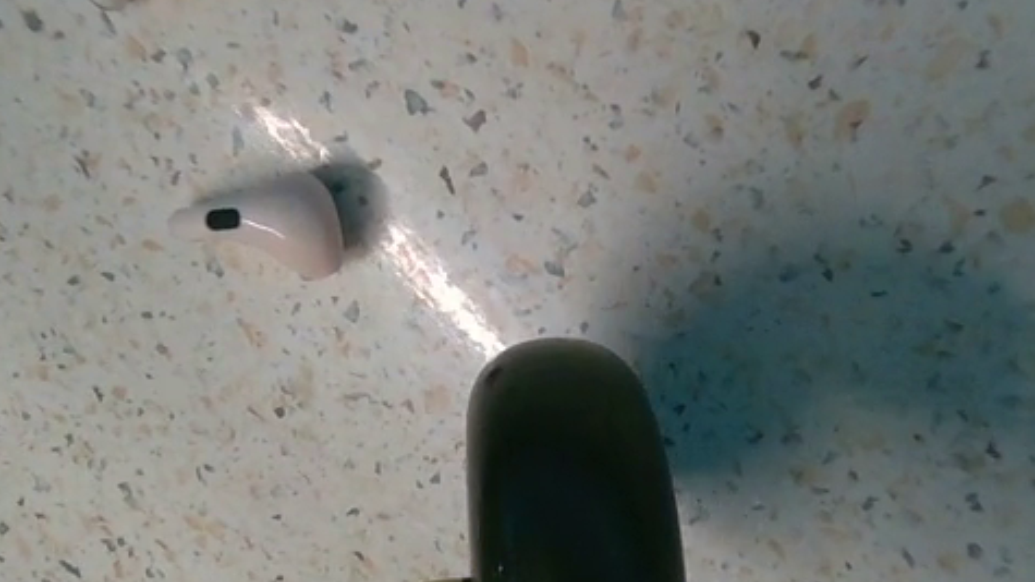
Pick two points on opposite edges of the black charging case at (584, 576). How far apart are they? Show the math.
Actual size ≈ 2.0 cm
Edge pixels: (471, 576), (685, 576)
Size in pixels = 685 − 471 = 214 px
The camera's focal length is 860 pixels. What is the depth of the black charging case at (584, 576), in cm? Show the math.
Distance from the camera = focal length × actual size / size in pixels = 860 × 2.0 / 214 = 8.0 cm
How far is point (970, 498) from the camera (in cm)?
11.9
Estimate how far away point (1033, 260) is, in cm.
10.8
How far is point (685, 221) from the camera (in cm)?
11.9
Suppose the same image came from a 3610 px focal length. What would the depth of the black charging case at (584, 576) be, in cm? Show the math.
Distance from the camera = focal length × actual size / size in pixels = 3610 × 2.0 / 214 = 33.7 cm
